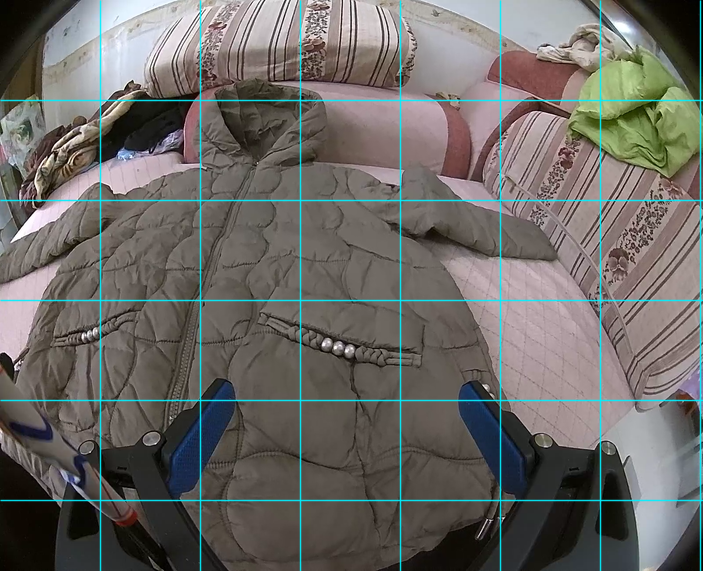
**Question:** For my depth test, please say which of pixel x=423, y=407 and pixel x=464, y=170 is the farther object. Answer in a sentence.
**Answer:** My answer is pixel x=464, y=170.

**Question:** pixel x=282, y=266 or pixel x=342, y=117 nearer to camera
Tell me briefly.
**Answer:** Pixel x=282, y=266, I think.

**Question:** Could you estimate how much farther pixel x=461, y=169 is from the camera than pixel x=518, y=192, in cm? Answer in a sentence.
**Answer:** Pixel x=461, y=169 is 12.4cm farther back.

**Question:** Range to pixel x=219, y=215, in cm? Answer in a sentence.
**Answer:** I'd estimate 33.8cm.

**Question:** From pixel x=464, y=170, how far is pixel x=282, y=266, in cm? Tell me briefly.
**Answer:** approx 67.7cm

